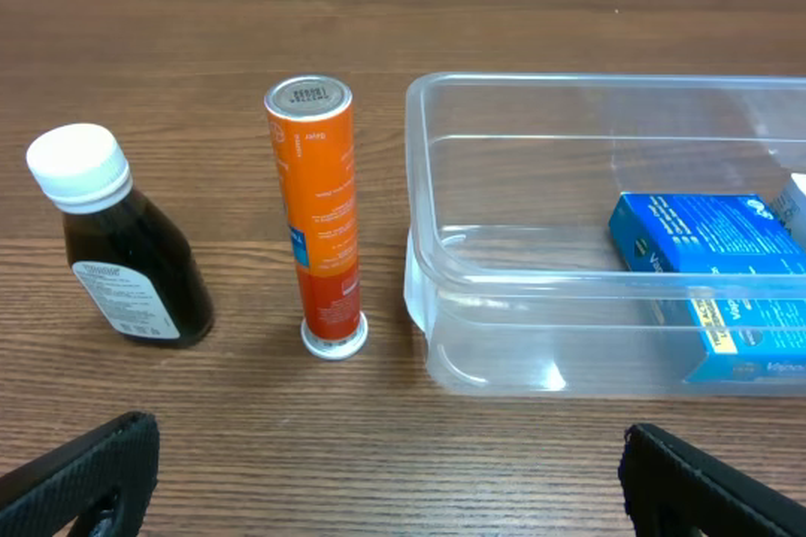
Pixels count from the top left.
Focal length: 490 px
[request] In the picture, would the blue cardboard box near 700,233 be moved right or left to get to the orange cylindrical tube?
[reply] left
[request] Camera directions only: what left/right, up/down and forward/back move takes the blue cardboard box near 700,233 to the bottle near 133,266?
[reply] left 10.7 inches, down 0.7 inches, back 2.3 inches
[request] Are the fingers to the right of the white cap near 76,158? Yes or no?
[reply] yes
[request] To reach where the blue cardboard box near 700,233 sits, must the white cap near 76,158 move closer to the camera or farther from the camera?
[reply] farther
